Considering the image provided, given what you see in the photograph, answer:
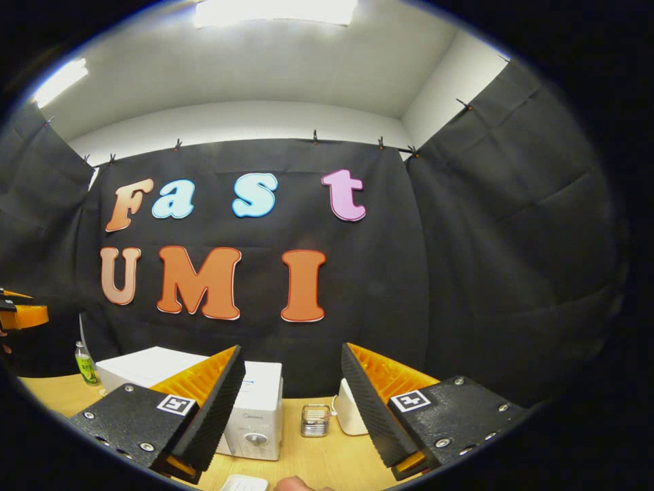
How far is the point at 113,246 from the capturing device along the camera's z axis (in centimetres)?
61.7

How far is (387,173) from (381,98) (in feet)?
5.218

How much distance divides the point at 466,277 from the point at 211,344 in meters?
0.972

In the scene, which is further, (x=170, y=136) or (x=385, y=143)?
(x=170, y=136)

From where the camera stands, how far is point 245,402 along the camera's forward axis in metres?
0.264

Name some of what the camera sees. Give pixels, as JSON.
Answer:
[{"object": "white appliance", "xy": [349, 415]}, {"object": "table", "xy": [322, 456]}, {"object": "microwave oven", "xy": [253, 415]}, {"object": "green-labelled bottle", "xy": [84, 364]}, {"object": "small clear container", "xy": [314, 419]}]

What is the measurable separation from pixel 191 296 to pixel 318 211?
600 millimetres

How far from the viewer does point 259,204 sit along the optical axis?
2.597ft

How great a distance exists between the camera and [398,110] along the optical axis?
1893 millimetres

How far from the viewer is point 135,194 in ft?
2.327

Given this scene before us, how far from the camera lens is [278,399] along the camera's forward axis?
0.302m

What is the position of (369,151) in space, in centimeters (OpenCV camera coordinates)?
(23.6, -54.1, 101.3)

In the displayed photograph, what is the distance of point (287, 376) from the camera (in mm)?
642

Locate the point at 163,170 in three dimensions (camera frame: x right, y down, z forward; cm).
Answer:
(-77.3, -43.4, 77.9)

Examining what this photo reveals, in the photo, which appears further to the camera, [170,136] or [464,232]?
[170,136]

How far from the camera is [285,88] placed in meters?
1.587

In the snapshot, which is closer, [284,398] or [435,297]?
[284,398]

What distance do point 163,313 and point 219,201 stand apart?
1.819ft
